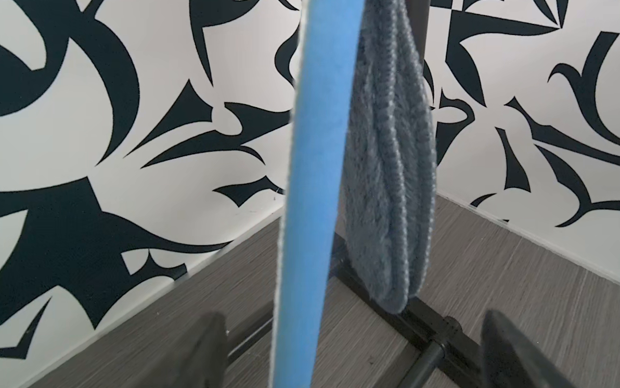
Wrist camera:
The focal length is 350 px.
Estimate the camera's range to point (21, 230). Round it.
About 0.40 m
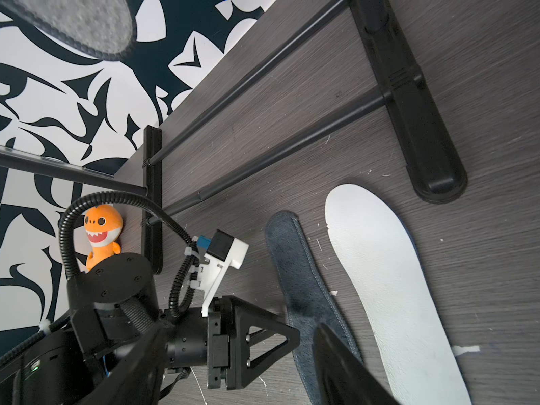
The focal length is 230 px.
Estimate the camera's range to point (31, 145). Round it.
About 0.62 m
